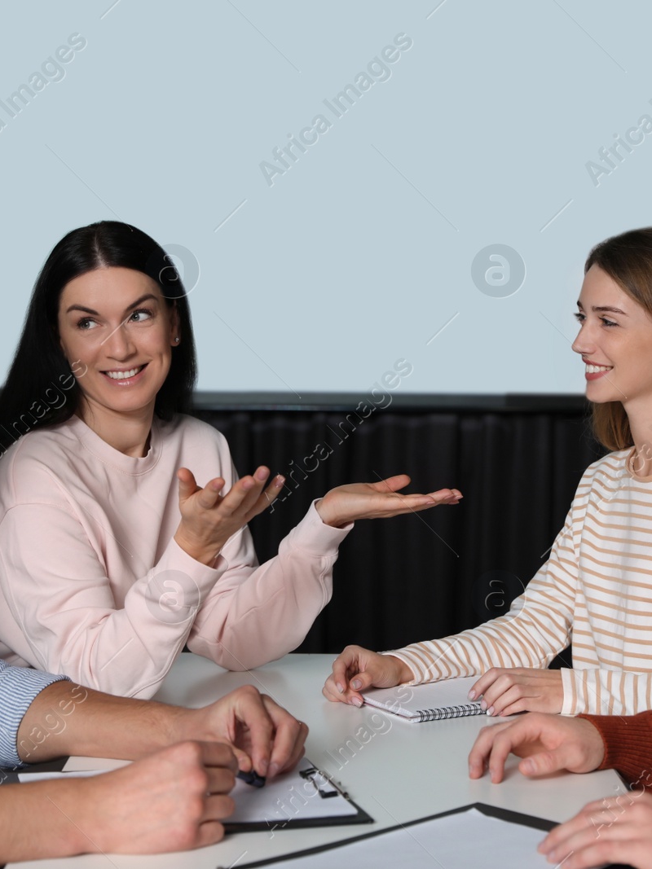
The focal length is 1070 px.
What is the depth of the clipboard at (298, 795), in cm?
114.0
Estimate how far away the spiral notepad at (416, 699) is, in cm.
152.8
